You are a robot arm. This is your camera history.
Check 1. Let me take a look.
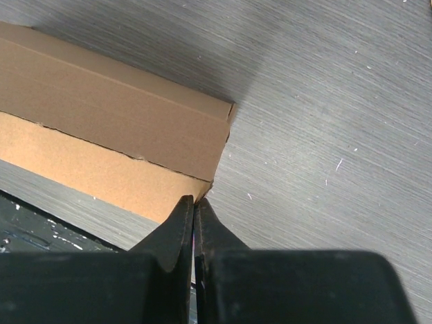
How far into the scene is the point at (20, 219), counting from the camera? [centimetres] 45.1
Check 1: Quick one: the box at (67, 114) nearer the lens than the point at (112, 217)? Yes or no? yes
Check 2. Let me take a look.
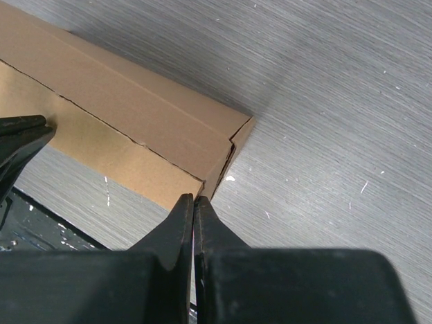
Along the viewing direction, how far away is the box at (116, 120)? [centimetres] 18.9
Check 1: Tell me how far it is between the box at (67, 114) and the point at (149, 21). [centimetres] 19.7
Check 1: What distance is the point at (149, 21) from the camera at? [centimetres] 32.7
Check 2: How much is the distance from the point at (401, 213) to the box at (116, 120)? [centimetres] 32.9
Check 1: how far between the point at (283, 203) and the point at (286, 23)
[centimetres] 21.2
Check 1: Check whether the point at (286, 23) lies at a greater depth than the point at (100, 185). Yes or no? yes
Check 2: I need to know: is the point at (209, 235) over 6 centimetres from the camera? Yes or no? yes
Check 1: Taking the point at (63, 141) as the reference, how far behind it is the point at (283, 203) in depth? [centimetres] 21.4
